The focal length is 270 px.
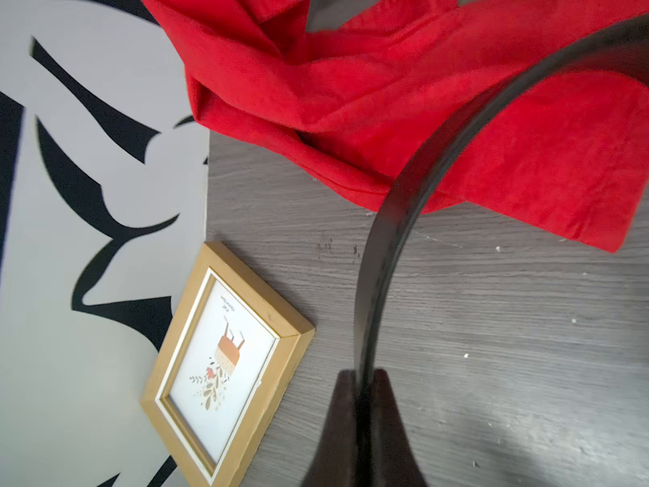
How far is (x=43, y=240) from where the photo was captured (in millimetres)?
272

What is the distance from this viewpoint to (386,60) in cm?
16.7

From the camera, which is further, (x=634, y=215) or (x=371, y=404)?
(x=634, y=215)

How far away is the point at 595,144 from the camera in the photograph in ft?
0.456

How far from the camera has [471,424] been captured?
0.176 m

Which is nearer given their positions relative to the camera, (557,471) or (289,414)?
(557,471)

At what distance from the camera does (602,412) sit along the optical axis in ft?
0.464

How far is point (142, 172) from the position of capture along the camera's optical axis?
334 mm

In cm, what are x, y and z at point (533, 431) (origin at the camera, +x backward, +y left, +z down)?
(-15.8, -13.0, 10.9)

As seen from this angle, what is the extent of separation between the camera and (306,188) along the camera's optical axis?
25.3cm

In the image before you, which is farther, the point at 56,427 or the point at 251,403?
the point at 56,427

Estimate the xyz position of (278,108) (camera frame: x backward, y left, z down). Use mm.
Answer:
(-156, 25, -72)

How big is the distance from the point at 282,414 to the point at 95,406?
19.3 centimetres

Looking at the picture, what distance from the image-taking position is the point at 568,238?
146mm

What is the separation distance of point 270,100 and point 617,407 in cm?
25.5

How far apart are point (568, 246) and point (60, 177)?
416 millimetres

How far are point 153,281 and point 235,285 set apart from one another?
0.457 ft

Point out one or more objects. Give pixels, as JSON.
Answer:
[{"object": "strap", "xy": [375, 274]}]
